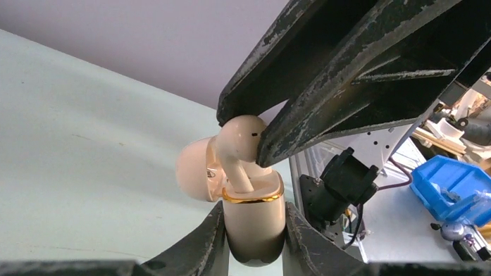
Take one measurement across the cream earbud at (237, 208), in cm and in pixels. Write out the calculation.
Real span: about 4.8 cm
Opposite edges: (216, 136), (255, 265)
Span in the image = sqrt((255 - 216)^2 + (265 - 136)^2) = 135 px
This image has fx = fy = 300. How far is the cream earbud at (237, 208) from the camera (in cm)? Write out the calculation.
Distance from the camera = focal length * real span / span in the image = 300 * 4.8 / 135 = 10.7 cm
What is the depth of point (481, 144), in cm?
138.2
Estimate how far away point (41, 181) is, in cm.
39.5
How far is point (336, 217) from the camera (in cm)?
56.1
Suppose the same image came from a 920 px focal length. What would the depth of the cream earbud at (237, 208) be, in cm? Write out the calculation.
Distance from the camera = focal length * real span / span in the image = 920 * 4.8 / 135 = 32.7 cm
